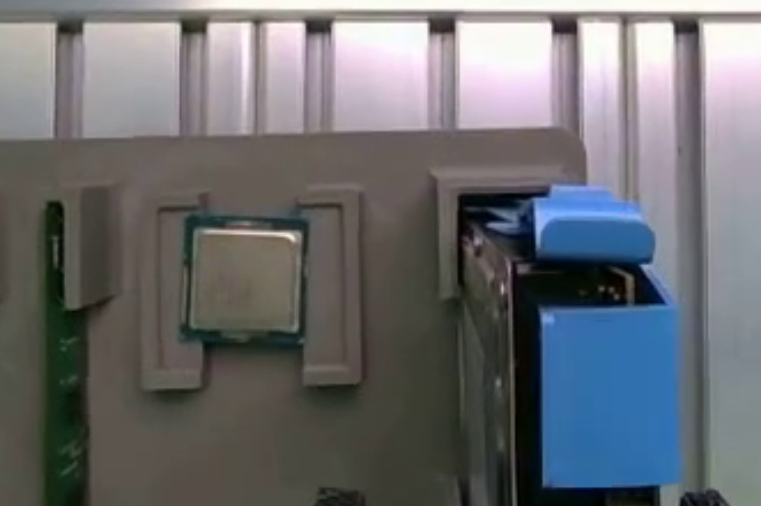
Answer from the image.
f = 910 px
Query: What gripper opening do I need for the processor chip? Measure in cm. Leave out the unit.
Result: 3.4
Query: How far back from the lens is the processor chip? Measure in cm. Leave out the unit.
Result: 26.6
